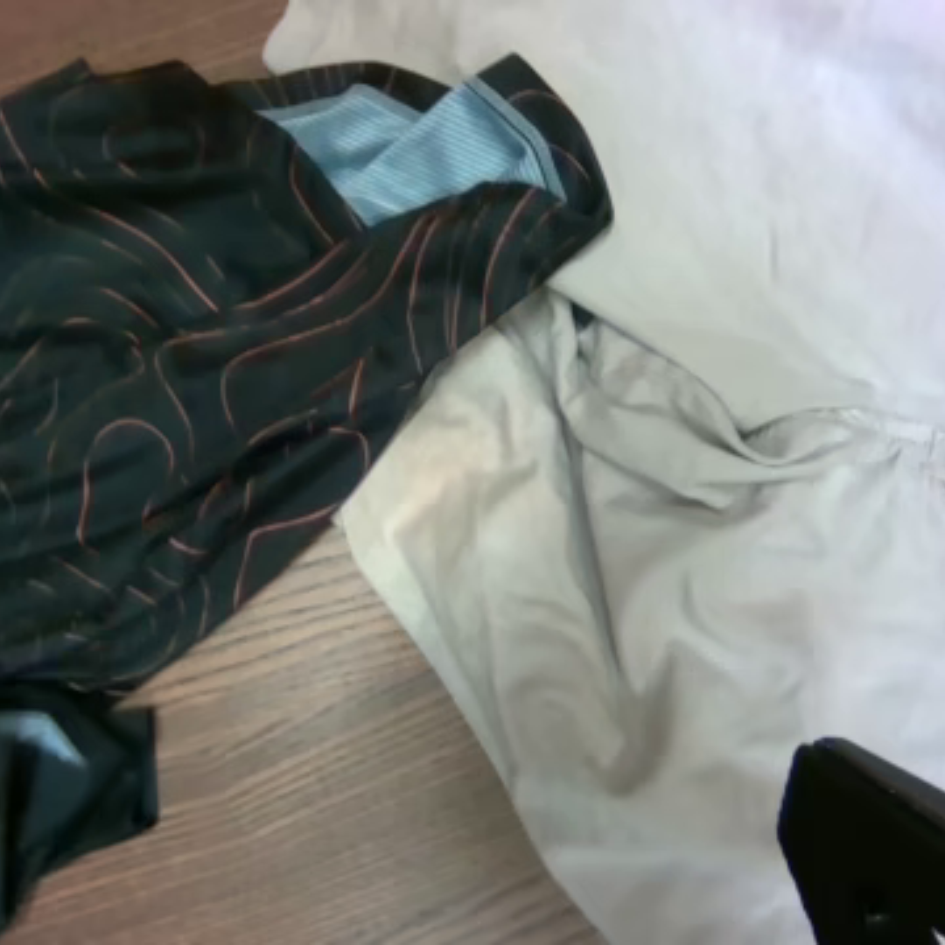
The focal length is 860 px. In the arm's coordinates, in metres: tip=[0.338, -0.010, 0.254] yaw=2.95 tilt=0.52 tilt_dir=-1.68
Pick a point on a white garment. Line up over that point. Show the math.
White garment: at (822, 507)
Where the gripper would land: (418, 610)
Offset right in the picture ~ 0.151 m
Offset up in the picture ~ 0.041 m
Picture right, in the arm's axes = (cos(yaw), sin(yaw)) = (cos(2.95), sin(2.95)) = (-0.982, 0.190)
Picture up, in the arm's axes = (-sin(yaw), cos(yaw)) = (-0.190, -0.982)
Move = offset right * picture right + offset up * picture up = 0.151 * (-0.982, 0.190) + 0.041 * (-0.190, -0.982) = (-0.156, -0.012) m
Target = tip + move = (0.338, -0.010) + (-0.156, -0.012) = (0.182, -0.022) m
Distance to move = sqrt((-0.156)**2 + (-0.012)**2) = 0.156 m
Lined up already (within 0.02 m)? 0.156 >= 0.02, so no
